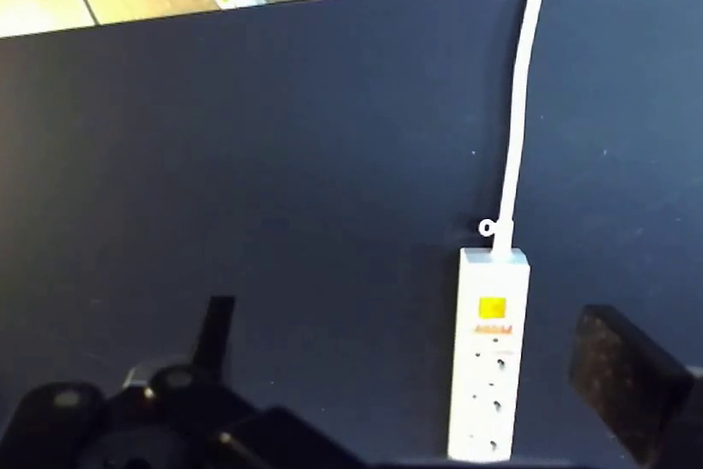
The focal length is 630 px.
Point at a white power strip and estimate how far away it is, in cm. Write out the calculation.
Pixel: (491, 304)
Edge pixels: (454, 352), (519, 357)
Size in the image = sqrt((519 - 454)^2 + (357 - 352)^2) = 65 px
True size: about 5.3 cm
Depth = focal length * true size / size in the image = 630 * 5.3 / 65 = 51.4 cm
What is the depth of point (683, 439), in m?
0.093
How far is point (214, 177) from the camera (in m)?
0.545
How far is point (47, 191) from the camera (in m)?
0.575
